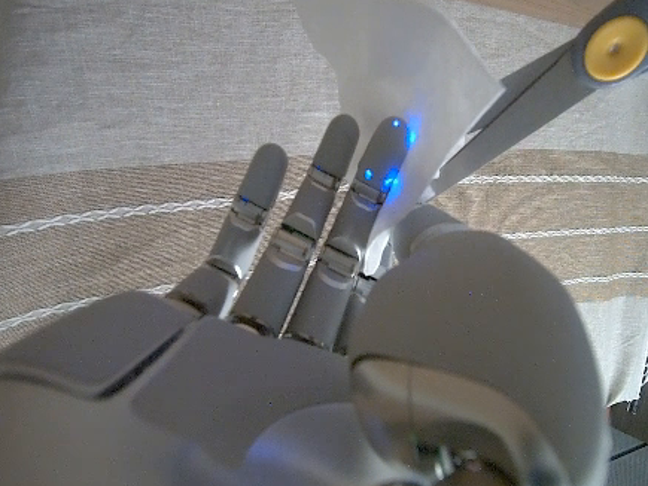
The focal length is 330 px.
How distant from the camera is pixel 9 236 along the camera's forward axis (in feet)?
1.403

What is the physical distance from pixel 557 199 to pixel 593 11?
30.4 cm

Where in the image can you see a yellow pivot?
(618, 43)

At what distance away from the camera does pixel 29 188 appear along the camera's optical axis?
426mm

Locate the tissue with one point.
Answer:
(386, 58)

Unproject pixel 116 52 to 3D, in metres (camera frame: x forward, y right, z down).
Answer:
(0.436, -0.248, -0.212)

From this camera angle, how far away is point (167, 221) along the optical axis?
0.479 metres

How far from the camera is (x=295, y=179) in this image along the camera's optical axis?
20.35 inches

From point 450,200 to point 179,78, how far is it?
0.459 meters

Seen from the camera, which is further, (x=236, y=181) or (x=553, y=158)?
(x=553, y=158)

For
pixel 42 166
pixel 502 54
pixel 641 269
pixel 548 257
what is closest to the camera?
pixel 42 166

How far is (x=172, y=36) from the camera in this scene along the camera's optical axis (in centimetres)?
45.2

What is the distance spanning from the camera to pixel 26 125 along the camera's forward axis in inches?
16.50

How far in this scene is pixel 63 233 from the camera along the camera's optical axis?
0.444m

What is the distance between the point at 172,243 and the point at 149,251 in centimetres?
2.9

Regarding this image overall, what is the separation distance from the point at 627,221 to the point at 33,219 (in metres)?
1.097

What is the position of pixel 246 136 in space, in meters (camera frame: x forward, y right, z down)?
(0.493, -0.108, -0.140)

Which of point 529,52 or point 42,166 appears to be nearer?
point 42,166

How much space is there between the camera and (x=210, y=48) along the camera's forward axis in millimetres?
466
